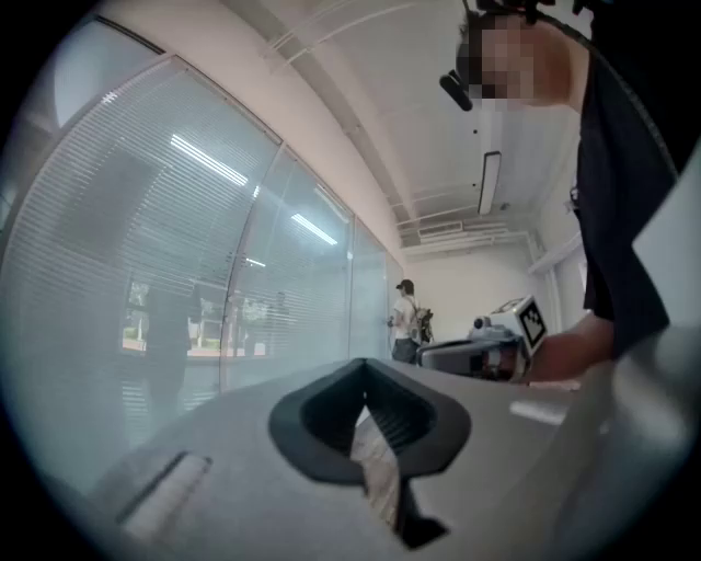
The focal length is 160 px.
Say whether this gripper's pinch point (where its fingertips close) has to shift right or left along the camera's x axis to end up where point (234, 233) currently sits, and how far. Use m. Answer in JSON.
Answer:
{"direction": "left", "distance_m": 0.556}

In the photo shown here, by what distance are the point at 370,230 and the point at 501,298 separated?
107.37 inches

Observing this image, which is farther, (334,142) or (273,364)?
(334,142)

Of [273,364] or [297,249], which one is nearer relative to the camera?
[273,364]

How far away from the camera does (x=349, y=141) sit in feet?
5.976

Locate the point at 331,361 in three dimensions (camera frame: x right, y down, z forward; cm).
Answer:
(-15.7, 61.1, 114.4)

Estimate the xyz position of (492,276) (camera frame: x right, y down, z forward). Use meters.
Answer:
(2.670, -0.039, 2.612)

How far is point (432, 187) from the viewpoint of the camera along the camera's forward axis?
7.815 ft

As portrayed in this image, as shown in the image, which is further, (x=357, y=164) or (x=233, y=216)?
(x=357, y=164)

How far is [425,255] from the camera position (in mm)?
3465

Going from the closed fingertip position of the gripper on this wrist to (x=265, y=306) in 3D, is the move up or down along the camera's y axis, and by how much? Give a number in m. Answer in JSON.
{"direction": "down", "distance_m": 0.085}

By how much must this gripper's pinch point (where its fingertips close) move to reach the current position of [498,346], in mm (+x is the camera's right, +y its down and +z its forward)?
(163, 26, 37)

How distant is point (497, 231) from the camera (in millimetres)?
2353

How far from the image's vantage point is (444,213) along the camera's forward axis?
2.768 meters

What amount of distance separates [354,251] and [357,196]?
71.3cm

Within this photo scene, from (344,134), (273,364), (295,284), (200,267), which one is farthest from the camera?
(344,134)

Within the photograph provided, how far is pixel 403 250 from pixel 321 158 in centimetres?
255.7

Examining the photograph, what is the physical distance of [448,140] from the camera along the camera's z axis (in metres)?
1.574

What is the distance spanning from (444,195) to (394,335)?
97.54 inches

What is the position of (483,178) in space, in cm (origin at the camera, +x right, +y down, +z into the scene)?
(150.2, -115.8, 142.6)

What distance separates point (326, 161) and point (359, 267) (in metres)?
1.087

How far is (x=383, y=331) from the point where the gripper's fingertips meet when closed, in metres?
2.108

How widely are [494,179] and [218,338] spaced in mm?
2714

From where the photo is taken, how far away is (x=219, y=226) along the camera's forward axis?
59.8 cm

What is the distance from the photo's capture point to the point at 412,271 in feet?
11.626

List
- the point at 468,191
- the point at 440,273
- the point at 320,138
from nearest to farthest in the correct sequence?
1. the point at 320,138
2. the point at 468,191
3. the point at 440,273

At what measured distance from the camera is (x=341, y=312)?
1.328 metres
